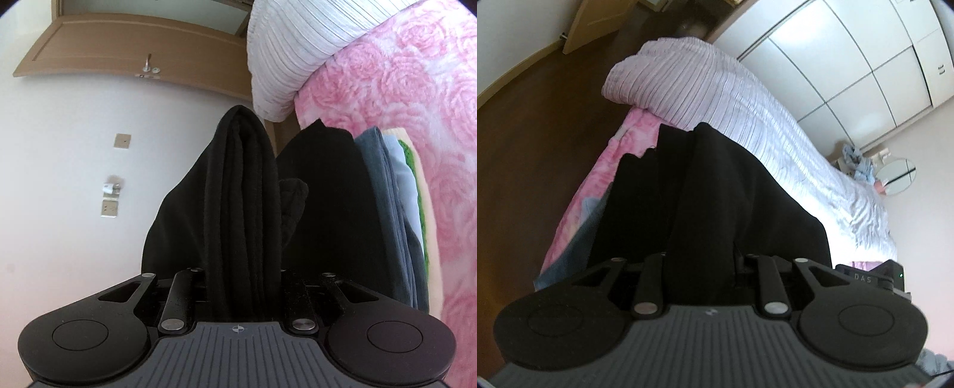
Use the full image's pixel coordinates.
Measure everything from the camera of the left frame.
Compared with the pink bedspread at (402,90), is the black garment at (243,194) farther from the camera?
No

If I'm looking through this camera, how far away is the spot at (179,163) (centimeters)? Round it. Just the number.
126

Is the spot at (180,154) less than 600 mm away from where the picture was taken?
No

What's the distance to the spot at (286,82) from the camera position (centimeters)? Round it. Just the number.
50

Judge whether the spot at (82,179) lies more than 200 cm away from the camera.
No

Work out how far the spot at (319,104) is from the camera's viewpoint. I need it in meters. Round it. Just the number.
0.46

